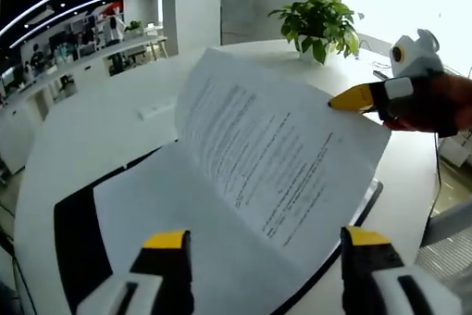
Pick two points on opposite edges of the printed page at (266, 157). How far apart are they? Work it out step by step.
Real size ≈ 17.5 cm
Edge pixels: (235, 210), (309, 85)
Size in the image = √((309 - 235)² + (210 - 85)²) = 145 px
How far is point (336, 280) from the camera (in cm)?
16.2
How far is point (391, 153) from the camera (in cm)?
33.7
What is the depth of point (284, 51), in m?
0.994
